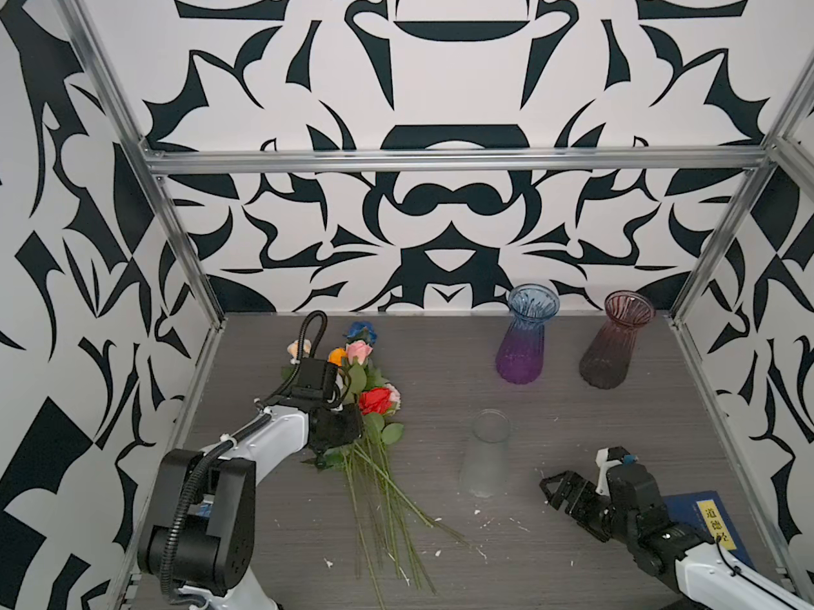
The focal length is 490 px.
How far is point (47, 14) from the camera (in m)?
0.745
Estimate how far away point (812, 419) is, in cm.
85.8
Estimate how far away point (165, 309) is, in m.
1.070
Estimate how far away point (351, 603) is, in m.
0.815
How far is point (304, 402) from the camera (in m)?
0.710
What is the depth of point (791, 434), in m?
0.903
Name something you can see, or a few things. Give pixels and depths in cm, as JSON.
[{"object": "clear glass vase", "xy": [483, 471], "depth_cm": 94.0}, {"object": "pink spray roses bunch", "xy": [397, 534], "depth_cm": 88.3}, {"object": "blue book", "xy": [706, 510], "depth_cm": 89.6}, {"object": "red rose stem", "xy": [376, 402], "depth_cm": 97.0}, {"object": "dark pink glass vase", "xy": [606, 362], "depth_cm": 105.7}, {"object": "blue purple glass vase", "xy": [522, 346], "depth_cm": 110.6}]
